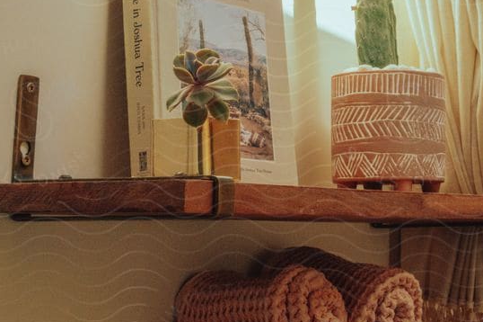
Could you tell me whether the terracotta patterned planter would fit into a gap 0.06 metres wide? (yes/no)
No.
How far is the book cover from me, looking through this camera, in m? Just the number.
1.95
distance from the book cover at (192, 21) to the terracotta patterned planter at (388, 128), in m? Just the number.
0.27
